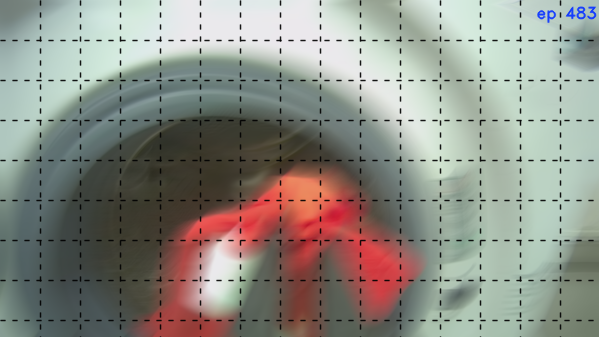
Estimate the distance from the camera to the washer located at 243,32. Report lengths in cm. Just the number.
14.3
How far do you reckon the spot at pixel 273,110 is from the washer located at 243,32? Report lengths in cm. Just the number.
5.1
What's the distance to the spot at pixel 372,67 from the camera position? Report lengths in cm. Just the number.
16.0
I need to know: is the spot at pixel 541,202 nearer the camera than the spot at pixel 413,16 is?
no
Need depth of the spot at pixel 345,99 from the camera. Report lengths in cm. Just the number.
16.5
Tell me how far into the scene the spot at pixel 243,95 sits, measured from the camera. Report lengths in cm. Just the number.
15.3
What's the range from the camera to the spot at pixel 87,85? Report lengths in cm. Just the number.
14.3
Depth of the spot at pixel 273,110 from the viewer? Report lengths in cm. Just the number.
15.9
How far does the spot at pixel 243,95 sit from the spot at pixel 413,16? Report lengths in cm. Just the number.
12.1
